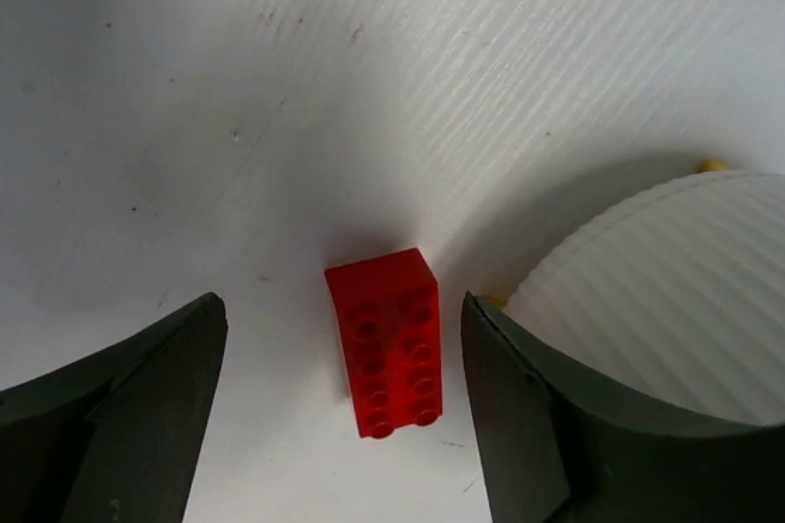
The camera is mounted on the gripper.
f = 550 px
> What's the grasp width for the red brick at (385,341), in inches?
1.2
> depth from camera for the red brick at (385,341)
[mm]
171
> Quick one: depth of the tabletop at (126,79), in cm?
13.1
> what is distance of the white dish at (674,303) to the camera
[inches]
5.2
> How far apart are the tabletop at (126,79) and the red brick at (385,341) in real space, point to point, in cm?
10.2
